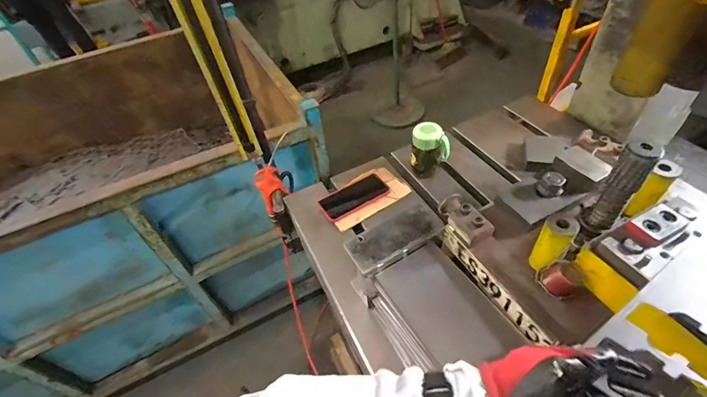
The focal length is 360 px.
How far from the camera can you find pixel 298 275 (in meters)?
1.644

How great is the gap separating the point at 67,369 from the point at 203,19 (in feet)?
4.627

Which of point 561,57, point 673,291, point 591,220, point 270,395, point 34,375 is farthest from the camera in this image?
point 34,375

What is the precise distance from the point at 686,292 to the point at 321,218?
0.687 m

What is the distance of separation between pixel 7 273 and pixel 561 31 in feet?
5.559

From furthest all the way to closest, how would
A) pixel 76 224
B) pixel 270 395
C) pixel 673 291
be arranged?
pixel 76 224, pixel 673 291, pixel 270 395

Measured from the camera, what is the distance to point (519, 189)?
620 millimetres

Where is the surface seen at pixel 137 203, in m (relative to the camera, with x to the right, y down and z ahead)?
(-0.613, 0.015, 1.011)

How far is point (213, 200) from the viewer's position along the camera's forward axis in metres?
1.162

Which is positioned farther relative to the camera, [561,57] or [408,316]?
[561,57]

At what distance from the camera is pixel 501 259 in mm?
586

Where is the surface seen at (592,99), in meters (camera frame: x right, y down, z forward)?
(0.637, -0.264, 0.949)

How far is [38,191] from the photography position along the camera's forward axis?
1686mm

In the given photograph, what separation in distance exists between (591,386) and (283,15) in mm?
2839

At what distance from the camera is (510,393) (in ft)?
1.065

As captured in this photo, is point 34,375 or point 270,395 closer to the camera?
point 270,395

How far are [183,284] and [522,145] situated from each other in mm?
1199

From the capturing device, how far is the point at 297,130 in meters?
1.065

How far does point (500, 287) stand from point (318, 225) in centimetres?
49.5

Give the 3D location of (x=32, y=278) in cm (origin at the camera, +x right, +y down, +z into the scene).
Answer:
(-90.6, 22.6, 100.5)

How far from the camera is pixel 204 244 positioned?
1.351 m

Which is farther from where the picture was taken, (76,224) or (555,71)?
(555,71)

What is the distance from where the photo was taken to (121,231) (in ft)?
3.420
